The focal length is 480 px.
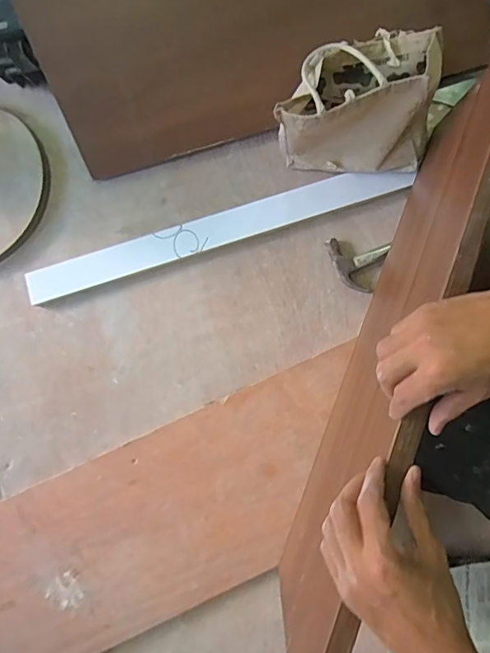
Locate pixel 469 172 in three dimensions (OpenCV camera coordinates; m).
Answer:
(0.281, -0.192, 0.544)

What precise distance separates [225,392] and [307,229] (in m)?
0.28

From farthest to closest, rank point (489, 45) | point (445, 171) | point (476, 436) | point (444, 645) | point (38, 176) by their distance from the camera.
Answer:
point (38, 176) → point (489, 45) → point (445, 171) → point (476, 436) → point (444, 645)

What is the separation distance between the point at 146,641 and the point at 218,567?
136 mm

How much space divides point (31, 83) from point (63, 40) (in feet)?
0.66

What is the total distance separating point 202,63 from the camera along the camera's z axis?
0.70m

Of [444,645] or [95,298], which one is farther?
[95,298]

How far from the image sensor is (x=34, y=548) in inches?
30.81

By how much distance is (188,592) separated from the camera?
742 mm

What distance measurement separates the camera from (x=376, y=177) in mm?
714

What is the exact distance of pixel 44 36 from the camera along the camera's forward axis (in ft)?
2.18

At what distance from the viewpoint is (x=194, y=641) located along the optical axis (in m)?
0.76

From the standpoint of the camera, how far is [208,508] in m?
0.75

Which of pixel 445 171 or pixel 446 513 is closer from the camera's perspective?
pixel 445 171

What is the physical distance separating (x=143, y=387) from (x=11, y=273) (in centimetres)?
29.0

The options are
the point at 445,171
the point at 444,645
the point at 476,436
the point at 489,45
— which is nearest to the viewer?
the point at 444,645

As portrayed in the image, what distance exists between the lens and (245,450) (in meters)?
0.74

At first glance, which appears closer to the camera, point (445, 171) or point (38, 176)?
point (445, 171)

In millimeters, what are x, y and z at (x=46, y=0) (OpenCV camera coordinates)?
(-262, -439, 634)

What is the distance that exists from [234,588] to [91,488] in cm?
24.7

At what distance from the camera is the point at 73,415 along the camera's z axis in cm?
80.5

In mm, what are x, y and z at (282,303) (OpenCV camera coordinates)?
(63, -41, 757)

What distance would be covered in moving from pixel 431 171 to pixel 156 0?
46.2 centimetres
